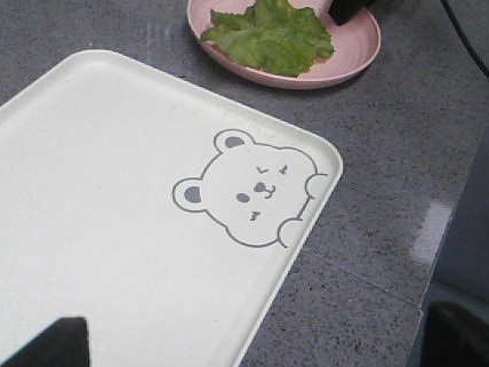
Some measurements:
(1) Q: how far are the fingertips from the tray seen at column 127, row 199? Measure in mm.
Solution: 318 millimeters
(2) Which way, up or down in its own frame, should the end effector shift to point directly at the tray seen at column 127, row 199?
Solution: down
